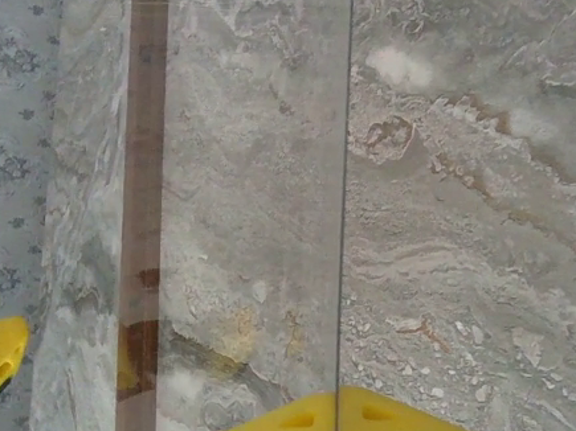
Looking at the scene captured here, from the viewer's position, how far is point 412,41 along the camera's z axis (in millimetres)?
179

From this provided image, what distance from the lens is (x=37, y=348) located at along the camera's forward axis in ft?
1.633

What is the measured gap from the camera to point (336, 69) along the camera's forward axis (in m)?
0.208

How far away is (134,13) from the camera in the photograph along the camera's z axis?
1.152 ft

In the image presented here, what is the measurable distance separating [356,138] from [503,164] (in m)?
0.063

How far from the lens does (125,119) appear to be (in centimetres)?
38.0

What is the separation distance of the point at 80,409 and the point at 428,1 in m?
0.377

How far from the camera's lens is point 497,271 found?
0.146 m

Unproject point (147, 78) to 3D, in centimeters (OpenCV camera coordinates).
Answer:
(-9.1, -8.9, 34.7)

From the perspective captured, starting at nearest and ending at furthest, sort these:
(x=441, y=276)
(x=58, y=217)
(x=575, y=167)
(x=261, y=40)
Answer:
1. (x=575, y=167)
2. (x=441, y=276)
3. (x=261, y=40)
4. (x=58, y=217)

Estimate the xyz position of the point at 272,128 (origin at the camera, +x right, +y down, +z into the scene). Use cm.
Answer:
(-0.7, -4.0, 23.9)

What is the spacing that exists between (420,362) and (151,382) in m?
0.195

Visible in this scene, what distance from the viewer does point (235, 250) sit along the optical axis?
25.4 cm

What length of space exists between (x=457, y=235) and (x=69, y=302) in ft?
1.212

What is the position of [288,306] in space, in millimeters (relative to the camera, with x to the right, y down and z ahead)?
(0, 38, 219)

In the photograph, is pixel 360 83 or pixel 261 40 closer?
pixel 360 83

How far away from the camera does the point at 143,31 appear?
0.344 m

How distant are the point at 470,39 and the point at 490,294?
0.080 meters

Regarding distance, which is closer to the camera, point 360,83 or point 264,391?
point 360,83

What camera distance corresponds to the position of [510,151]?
14.6cm

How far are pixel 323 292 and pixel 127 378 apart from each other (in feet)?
0.576

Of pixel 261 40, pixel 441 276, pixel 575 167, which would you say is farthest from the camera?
pixel 261 40

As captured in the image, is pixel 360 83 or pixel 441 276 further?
pixel 360 83
